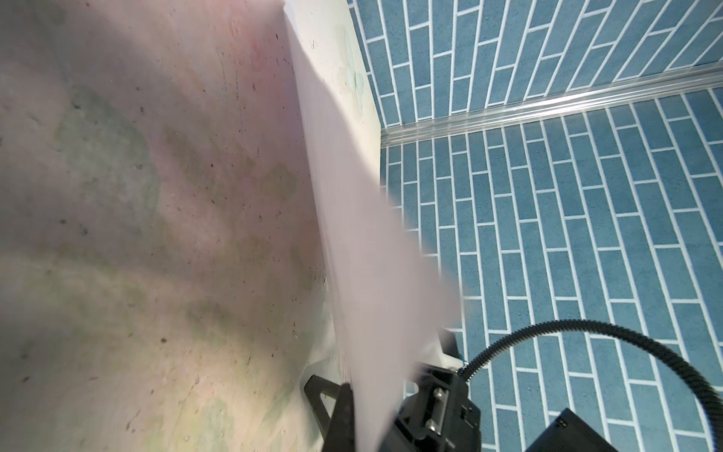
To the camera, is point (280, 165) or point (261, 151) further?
point (280, 165)

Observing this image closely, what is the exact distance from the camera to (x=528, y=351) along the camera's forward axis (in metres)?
0.48

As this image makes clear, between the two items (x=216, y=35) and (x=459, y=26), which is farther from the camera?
(x=459, y=26)

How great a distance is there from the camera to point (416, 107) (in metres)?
0.64

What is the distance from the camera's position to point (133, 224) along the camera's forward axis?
0.331 ft

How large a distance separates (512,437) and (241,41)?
649mm

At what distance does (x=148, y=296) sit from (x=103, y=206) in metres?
0.04

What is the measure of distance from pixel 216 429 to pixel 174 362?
1.88 inches

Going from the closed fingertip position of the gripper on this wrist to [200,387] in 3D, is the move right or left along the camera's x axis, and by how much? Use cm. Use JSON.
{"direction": "left", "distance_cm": 7.5}

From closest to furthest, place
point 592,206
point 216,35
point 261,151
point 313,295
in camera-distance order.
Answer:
1. point 216,35
2. point 261,151
3. point 313,295
4. point 592,206

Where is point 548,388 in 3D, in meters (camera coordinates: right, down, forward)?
(0.360, 0.245, 0.459)

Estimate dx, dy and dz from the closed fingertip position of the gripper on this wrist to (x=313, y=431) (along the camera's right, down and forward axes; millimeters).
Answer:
(-36, 114, 145)

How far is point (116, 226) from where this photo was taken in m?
0.10

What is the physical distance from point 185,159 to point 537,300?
0.61 meters

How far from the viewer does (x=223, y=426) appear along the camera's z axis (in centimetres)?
13.8

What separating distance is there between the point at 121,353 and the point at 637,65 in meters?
0.88

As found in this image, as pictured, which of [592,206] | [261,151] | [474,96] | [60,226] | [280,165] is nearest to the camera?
[60,226]

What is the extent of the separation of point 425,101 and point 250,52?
55.5 cm

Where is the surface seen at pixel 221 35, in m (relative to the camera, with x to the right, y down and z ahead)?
(-0.078, -0.117, 0.150)

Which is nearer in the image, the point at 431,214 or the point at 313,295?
the point at 313,295

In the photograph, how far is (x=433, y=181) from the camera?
644 mm

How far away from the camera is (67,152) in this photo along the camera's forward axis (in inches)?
3.29

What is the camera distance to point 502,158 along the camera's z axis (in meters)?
0.61

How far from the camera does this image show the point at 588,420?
1.411ft

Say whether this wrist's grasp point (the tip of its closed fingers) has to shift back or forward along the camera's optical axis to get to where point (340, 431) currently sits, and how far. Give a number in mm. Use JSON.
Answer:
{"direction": "back", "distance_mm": 26}

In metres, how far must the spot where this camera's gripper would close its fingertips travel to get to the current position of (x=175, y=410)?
0.08

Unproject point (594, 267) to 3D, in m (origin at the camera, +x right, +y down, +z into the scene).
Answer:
(0.473, 0.041, 0.491)
